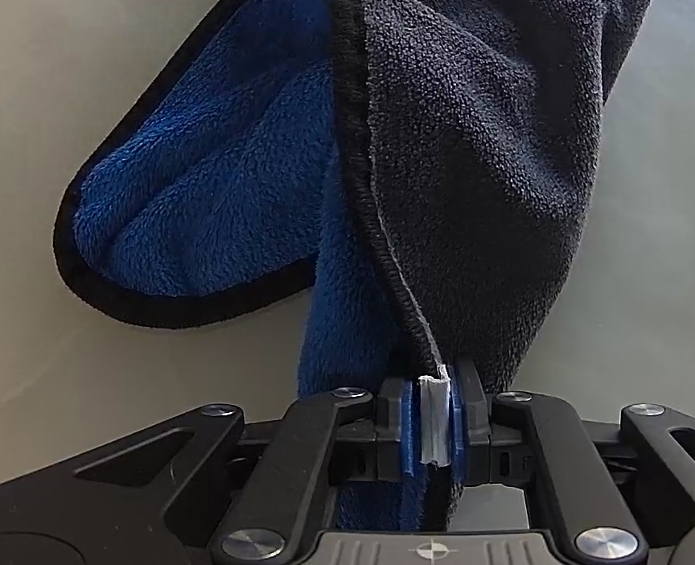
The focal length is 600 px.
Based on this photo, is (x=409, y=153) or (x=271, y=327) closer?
(x=409, y=153)

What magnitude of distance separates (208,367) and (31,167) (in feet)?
0.279

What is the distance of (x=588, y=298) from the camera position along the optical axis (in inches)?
6.74

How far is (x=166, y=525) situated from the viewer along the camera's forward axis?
0.069 m

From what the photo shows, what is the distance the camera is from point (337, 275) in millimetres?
132

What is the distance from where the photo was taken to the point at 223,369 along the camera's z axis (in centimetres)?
15.2

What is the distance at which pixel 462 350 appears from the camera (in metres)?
0.138

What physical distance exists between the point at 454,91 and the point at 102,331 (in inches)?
4.35

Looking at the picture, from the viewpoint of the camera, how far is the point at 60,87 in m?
0.175

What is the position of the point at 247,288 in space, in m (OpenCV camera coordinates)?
(-0.026, 0.002, 0.153)

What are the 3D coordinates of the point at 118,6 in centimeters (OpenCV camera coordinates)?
(-8.5, -9.5, 18.7)

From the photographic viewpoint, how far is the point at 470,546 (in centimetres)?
6.3

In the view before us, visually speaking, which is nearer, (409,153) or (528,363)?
(409,153)

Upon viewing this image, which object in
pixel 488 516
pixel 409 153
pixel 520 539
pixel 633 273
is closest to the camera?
pixel 520 539

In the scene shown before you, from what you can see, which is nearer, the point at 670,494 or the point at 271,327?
the point at 670,494

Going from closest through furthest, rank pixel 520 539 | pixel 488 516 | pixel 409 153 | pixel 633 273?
1. pixel 520 539
2. pixel 409 153
3. pixel 488 516
4. pixel 633 273

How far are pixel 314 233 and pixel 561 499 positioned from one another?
0.100 meters

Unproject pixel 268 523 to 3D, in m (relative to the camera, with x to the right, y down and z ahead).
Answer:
(-0.010, 0.029, 0.069)

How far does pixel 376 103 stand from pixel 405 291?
4.1 centimetres

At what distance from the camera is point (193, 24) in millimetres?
188

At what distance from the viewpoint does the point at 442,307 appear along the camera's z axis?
5.36 inches

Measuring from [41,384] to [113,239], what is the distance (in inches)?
1.77

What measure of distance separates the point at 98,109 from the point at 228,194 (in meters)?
0.061
